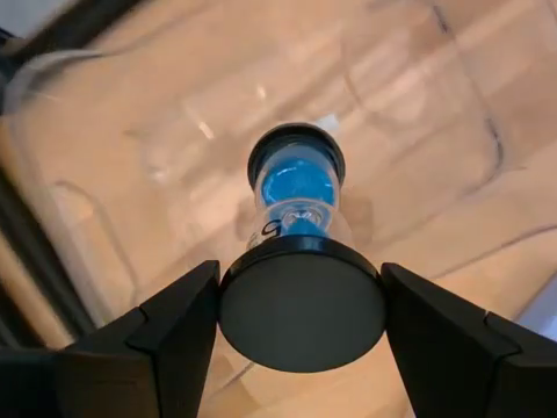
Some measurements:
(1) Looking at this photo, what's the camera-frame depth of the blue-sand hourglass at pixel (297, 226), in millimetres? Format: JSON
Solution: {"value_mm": 106}
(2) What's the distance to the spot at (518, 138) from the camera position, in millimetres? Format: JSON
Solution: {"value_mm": 254}
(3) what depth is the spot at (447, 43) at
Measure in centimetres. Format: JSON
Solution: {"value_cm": 25.2}
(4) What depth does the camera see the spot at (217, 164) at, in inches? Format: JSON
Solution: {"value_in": 10.4}
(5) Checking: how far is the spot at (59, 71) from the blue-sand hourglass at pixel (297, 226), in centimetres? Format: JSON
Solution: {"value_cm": 25.2}
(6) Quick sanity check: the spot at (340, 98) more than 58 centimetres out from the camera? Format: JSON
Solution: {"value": false}
